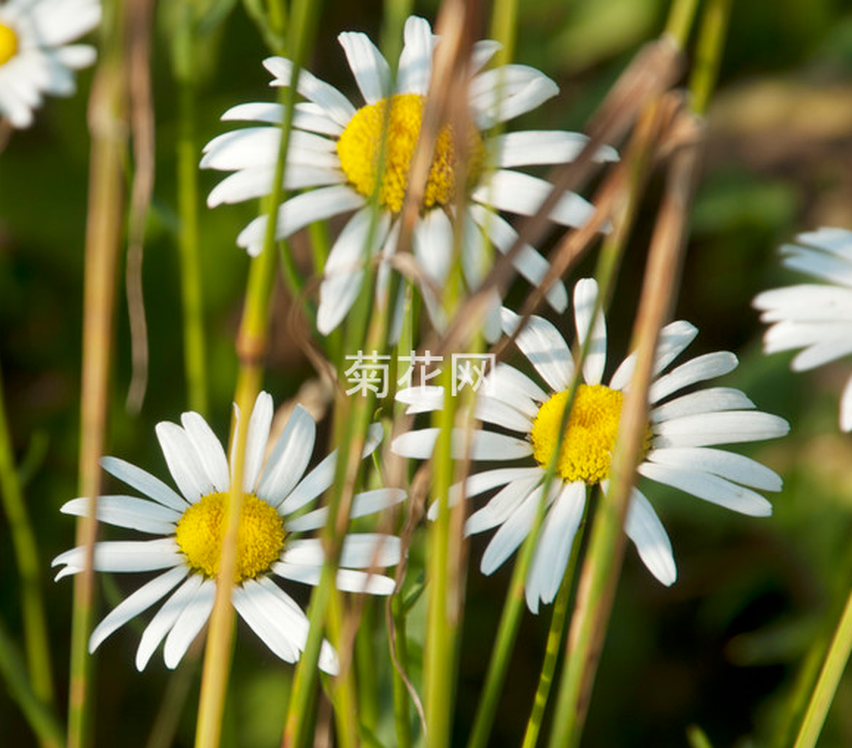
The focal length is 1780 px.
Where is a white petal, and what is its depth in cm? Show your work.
Location: (461, 446)
Endpoints: (392, 443), (531, 448)
Size in pixels = √((531 − 392)² + (448 − 443)²) = 139 px
Actual size ≈ 1.6 cm
Depth = focal length × actual size / size in pixels = 1780 × 1.6 / 139 = 20.5 cm
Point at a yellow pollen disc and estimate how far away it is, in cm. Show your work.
Location: (402, 152)
Endpoints: (340, 139), (480, 171)
Size in pixels = √((480 − 340)² + (171 − 139)²) = 144 px
Actual size ≈ 1.6 cm
Depth = focal length × actual size / size in pixels = 1780 × 1.6 / 144 = 19.8 cm
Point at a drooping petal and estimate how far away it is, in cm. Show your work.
Location: (710, 489)
Endpoints: (639, 466), (771, 510)
Size in pixels = √((771 − 639)² + (510 − 466)²) = 139 px
Actual size ≈ 1.5 cm
Depth = focal length × actual size / size in pixels = 1780 × 1.5 / 139 = 19.2 cm
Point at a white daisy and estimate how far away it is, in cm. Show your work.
Location: (355, 167)
Endpoints: (202, 161), (614, 158)
Size in pixels = √((614 − 202)² + (161 − 158)²) = 412 px
Actual size ≈ 4.7 cm
Depth = focal length × actual size / size in pixels = 1780 × 4.7 / 412 = 20.3 cm
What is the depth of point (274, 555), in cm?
20.1
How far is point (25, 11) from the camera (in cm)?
29.5
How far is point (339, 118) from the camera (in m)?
0.211
